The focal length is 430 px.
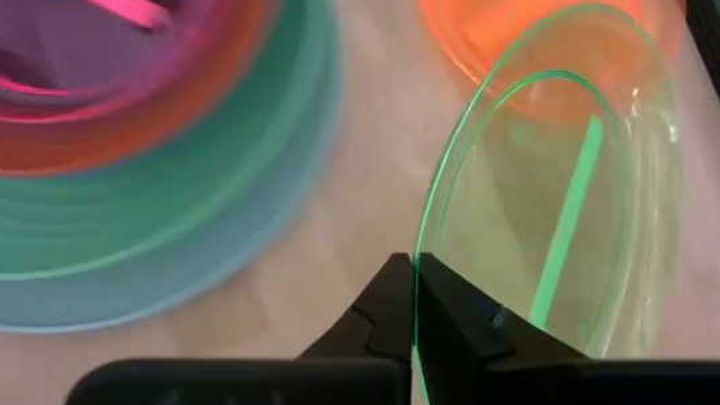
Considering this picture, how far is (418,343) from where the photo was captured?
0.301ft

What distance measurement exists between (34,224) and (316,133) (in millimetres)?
139

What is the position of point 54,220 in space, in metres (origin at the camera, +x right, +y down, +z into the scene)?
(-0.144, 0.008, 0.203)

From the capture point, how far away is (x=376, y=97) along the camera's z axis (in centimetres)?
24.2

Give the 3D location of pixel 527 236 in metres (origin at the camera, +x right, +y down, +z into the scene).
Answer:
(0.096, 0.019, 0.244)

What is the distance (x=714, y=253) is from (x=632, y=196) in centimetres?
6.2

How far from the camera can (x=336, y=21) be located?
9.57 inches

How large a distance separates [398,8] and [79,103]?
0.562ft

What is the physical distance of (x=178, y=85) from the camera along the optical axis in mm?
183

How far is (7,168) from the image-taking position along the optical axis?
0.543 feet

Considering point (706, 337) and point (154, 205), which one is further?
point (706, 337)

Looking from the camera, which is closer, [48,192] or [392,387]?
[392,387]

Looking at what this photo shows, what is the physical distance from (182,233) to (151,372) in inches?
6.99

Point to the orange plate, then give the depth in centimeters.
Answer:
(540,7), 25.5 centimeters

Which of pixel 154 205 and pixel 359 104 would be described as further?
pixel 359 104

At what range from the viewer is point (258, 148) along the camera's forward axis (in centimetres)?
19.7

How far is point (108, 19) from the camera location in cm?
20.2

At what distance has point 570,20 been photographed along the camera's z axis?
0.837ft
